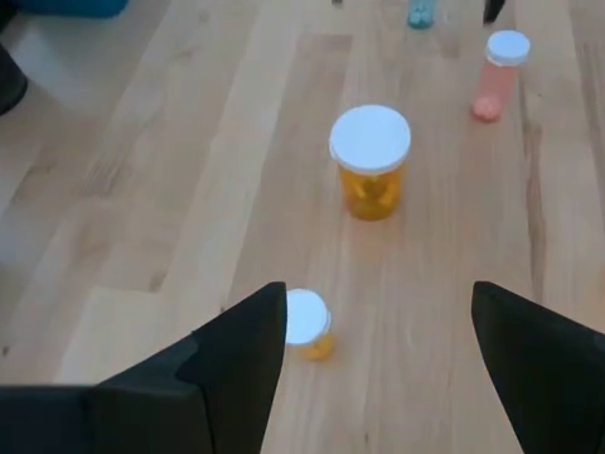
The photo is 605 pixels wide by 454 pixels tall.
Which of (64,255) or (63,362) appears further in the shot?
(64,255)

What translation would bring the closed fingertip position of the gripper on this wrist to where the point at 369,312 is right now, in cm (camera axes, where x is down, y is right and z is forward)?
(3.2, 2.0, 13.7)

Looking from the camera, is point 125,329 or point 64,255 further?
point 64,255

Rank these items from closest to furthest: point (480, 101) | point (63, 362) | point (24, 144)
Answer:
point (63, 362)
point (480, 101)
point (24, 144)

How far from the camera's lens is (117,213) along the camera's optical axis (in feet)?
1.014

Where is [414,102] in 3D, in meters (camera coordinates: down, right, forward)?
(-0.098, 0.088, 0.314)

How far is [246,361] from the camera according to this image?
0.077 meters

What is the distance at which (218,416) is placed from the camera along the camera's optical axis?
2.62 inches

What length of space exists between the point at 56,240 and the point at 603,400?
332 mm

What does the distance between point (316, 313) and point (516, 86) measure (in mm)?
251

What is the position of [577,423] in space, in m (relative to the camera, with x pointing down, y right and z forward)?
(0.032, 0.045, 0.062)

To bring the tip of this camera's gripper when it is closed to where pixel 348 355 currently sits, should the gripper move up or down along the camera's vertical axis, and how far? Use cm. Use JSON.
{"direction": "down", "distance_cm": 5.4}

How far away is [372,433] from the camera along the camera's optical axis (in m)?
0.215

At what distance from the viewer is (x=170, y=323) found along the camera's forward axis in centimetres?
26.3

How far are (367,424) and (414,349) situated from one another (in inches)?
1.90

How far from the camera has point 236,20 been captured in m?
0.391

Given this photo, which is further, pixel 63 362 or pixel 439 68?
pixel 439 68

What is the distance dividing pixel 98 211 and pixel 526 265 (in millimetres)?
297

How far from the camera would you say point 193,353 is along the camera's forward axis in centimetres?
7.0

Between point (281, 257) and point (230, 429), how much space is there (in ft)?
0.660

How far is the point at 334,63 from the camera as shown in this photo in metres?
0.346

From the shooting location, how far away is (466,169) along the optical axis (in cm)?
27.9

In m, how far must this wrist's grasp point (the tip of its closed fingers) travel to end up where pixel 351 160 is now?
0.124

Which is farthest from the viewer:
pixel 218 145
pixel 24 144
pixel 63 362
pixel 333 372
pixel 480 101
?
pixel 24 144

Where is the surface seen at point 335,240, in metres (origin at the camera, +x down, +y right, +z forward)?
(0.009, 0.023, 0.271)

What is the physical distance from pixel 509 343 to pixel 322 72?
0.305 metres

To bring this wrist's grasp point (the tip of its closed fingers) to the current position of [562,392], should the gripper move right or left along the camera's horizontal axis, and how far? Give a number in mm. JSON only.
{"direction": "right", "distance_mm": 23}
